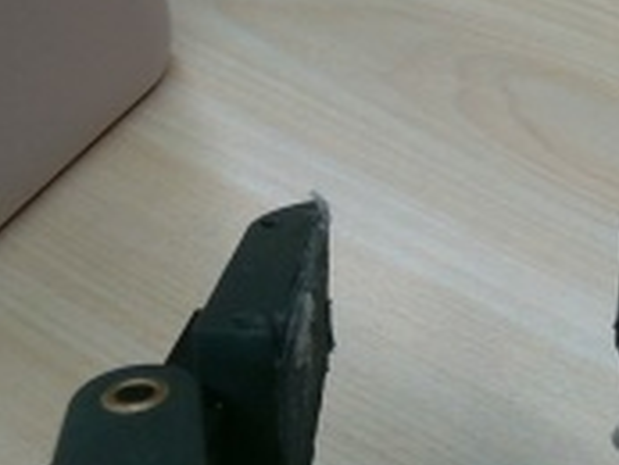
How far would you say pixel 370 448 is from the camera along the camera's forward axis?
15.6 cm

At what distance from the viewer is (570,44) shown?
0.718 ft

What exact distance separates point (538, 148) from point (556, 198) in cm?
1.6

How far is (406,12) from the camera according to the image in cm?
22.9

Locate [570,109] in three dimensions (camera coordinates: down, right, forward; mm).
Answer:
(-34, 71, 205)

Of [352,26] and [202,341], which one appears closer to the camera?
[202,341]

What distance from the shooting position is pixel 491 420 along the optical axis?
6.20 inches

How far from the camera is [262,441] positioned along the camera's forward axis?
0.075 m

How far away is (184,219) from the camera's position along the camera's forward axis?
0.191 metres

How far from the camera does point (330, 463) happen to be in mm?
155

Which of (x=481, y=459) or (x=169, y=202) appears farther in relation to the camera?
(x=169, y=202)

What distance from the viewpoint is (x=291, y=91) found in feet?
0.699

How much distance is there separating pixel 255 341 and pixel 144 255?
118 millimetres

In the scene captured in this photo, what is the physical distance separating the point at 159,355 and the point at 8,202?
0.052 meters

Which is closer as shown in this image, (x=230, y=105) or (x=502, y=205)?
(x=502, y=205)

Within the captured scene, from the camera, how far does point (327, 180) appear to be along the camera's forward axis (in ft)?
0.640

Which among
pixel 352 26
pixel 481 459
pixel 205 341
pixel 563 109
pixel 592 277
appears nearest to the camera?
pixel 205 341

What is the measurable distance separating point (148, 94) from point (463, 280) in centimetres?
9.9

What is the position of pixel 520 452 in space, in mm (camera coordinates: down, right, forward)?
(44, 43, 153)

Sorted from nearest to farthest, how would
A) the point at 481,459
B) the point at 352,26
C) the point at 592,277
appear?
the point at 481,459 < the point at 592,277 < the point at 352,26

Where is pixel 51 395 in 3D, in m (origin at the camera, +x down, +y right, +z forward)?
(0.033, -0.052, 0.168)

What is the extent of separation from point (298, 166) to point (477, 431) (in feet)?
0.262
